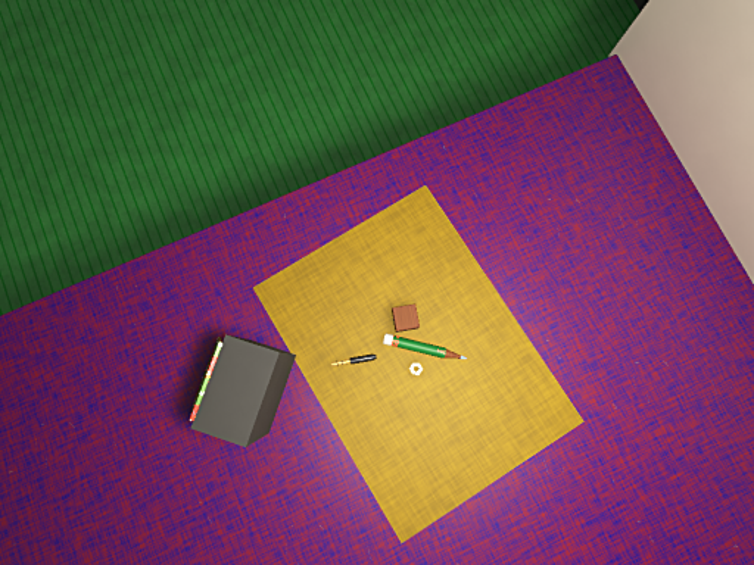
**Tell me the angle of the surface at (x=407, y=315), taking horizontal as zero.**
Approximately 0 deg

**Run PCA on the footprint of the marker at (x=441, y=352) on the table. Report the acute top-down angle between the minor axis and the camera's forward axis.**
Approximately 14 deg

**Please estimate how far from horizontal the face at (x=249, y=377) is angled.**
Approximately 0 deg

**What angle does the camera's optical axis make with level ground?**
Approximately 80 deg

